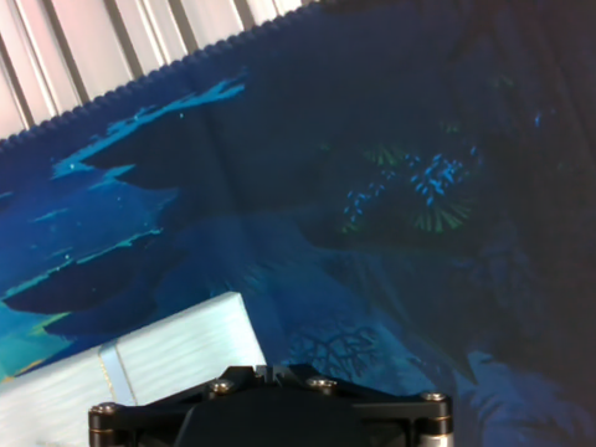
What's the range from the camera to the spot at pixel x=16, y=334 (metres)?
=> It's roughly 0.371 metres from the lens.
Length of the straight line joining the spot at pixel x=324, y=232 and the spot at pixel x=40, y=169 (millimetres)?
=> ~194 millimetres
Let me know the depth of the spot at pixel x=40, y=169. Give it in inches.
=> Roughly 14.5 inches.
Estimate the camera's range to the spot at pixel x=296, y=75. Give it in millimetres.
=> The camera is 365 millimetres from the spot at pixel x=296, y=75.
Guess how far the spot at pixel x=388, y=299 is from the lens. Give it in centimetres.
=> 36.6 centimetres, roughly.
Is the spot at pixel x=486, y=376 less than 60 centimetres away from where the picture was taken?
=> Yes
